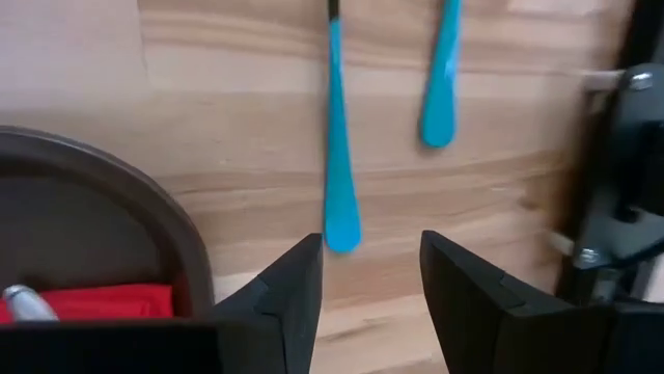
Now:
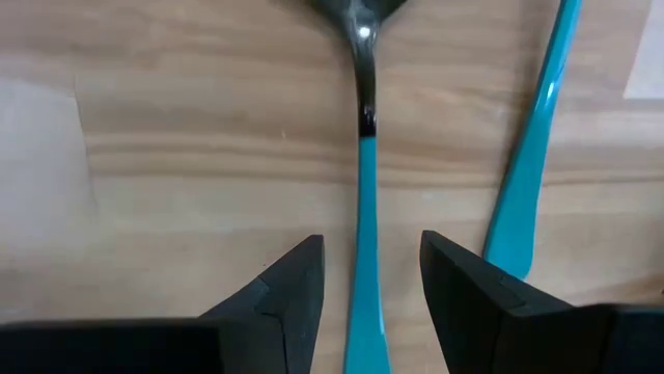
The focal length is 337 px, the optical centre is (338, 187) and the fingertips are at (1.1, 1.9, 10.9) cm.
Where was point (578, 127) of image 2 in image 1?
[479, 28]
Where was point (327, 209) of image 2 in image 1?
[304, 79]
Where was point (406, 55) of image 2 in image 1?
out of view
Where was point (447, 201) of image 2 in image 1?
[390, 79]
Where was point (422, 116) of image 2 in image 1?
[370, 11]
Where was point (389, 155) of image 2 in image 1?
[349, 40]
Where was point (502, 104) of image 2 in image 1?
[425, 5]
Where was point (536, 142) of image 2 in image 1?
[450, 34]
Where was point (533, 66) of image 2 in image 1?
out of view
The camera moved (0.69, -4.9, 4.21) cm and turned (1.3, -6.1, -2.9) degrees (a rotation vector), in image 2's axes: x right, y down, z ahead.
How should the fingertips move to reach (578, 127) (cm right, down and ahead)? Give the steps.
In image 1: (479, 28)
Lens distortion: small
With the camera's turn undone = (479, 28) rotated by (-1.3, 6.1, 2.9) degrees = (530, 38)
Disparity in y = 38 - 127 = -89 px
Pixels from centre = 38 - 187 = -149 px
Depth = (focal length · move down - pixels from centre · move ahead) / disparity = (337 · (-4.9) - (-149) · 4.21) / (-89) = (-1651.3 - (-627.29)) / (-89) = -1024.01 / (-89) = 11.5 cm
Right of the camera = (x - centre x) · depth / focal length = (578 - 338) · 11.5 / 337 = 8.2 cm
Down from the camera = (y - centre y) · depth / focal length = (127 - 187) · 11.5 / 337 = -2.0 cm
From the fingertips = (right, down, depth) - fingertips = (8.2, -2.0, 11.5) - (1.1, 1.9, 10.9) = (7.1, -3.9, 0.6) cm
Between the fingers? no
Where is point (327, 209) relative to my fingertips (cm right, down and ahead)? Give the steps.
In image 1: (304, 79)
Lens distortion: small
With the camera's turn undone = (304, 79) rotated by (-1.3, 6.1, 2.9) degrees = (345, 87)
Disparity in y = 87 - 209 = -122 px
Pixels from centre = 87 - 187 = -100 px
Depth = (focal length · move down - pixels from centre · move ahead) / disparity = (337 · (-4.9) - (-100) · 4.21) / (-122) = (-1651.3 - (-421)) / (-122) = -1230.3 / (-122) = 10.1 cm
Right of the camera = (x - centre x) · depth / focal length = (327 - 338) · 10.1 / 337 = -0.3 cm
Down from the camera = (y - centre y) · depth / focal length = (209 - 187) · 10.1 / 337 = 0.7 cm
From the fingertips = (right, down, depth) - fingertips = (-0.3, 0.7, 10.1) - (1.1, 1.9, 10.9) = (-1.4, -1.2, -0.8) cm
Between the fingers? maybe
